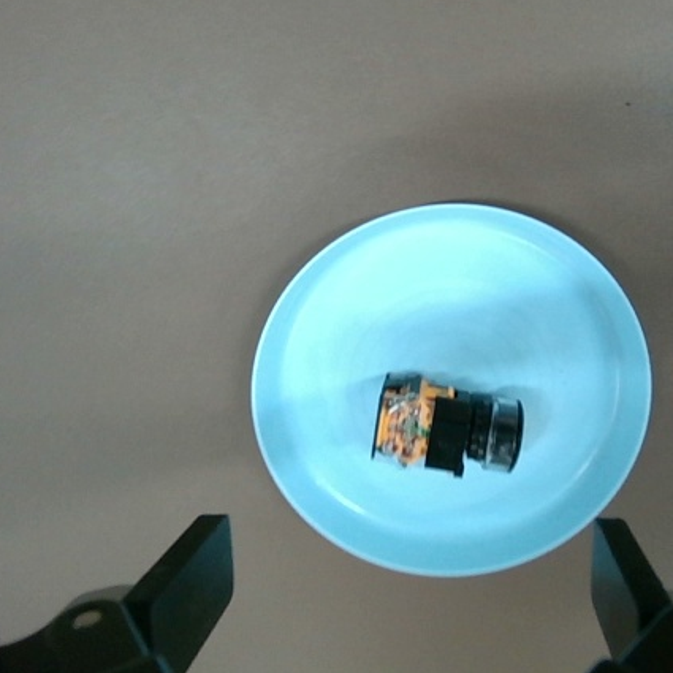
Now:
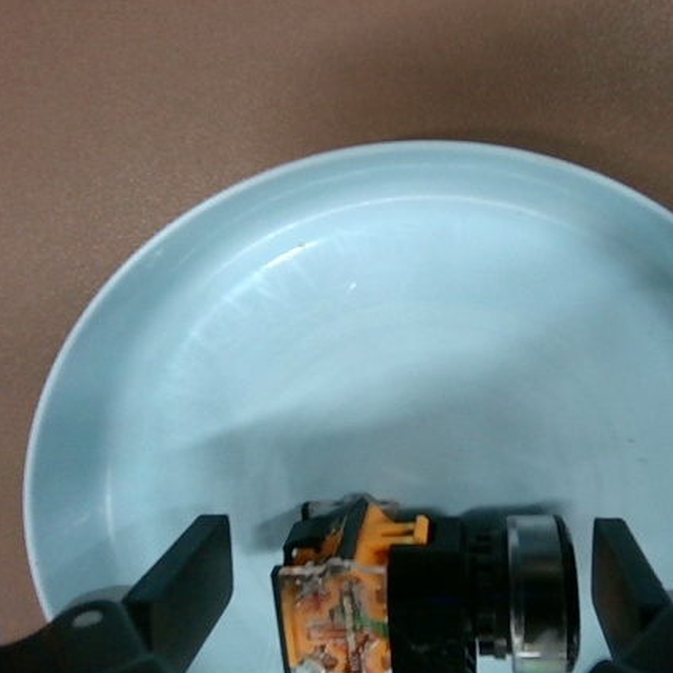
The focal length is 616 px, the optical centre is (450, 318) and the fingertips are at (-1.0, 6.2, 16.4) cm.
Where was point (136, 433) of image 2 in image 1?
[312, 326]
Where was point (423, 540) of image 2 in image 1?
[451, 396]
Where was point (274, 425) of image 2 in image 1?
[379, 330]
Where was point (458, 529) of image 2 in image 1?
[468, 396]
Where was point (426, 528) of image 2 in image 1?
[453, 391]
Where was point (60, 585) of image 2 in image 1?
[261, 397]
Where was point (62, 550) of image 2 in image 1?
[265, 380]
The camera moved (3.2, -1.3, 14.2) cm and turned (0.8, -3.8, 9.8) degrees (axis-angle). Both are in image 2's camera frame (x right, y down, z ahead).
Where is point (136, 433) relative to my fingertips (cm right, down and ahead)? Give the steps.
In image 1: (312, 326)
Lens distortion: small
Without the rotation = (312, 326) rotated by (-0.8, 3.8, -9.8) degrees = (358, 354)
Shift in x = 358 - 136 = 222 px
Pixels from centre = 358 - 450 = -92 px
Depth = (focal length × move right - pixels from centre × move ahead) / shift = (616 × 3.2 - (-92) × 14.2) / 222 = (1971.2 - (-1306.4)) / 222 = 3277.6 / 222 = 14.8 cm
Right of the camera = (x - centre x) × depth / focal length = (136 - 450) × 14.8 / 616 = -7.5 cm
Down from the camera = (y - centre y) × depth / focal length = (433 - 318) × 14.8 / 616 = 2.8 cm
Offset = (right, down, depth) - fingertips = (-7.5, 2.8, 14.8) - (-1.0, 6.2, 16.4) = (-6.5, -3.4, -1.6) cm
Between the fingers? no
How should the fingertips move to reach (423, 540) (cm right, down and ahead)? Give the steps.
In image 1: (451, 396)
Lens distortion: small
Without the rotation = (451, 396) rotated by (-0.8, 3.8, -9.8) degrees = (506, 400)
Shift in y = 400 - 540 = -140 px
Pixels from centre = 400 - 318 = 82 px
Depth = (focal length × move down - pixels from centre × move ahead) / shift = (616 × (-1.3) - 82 × 14.2) / (-140) = (-800.8 - 1164.4) / (-140) = -1965.2 / (-140) = 14.0 cm
Right of the camera = (x - centre x) × depth / focal length = (423 - 450) × 14.0 / 616 = -0.6 cm
Down from the camera = (y - centre y) × depth / focal length = (540 - 318) × 14.0 / 616 = 5.0 cm
Offset = (right, down, depth) - fingertips = (-0.6, 5.0, 14.0) - (-1.0, 6.2, 16.4) = (0.4, -1.2, -2.4) cm
Between the fingers? maybe
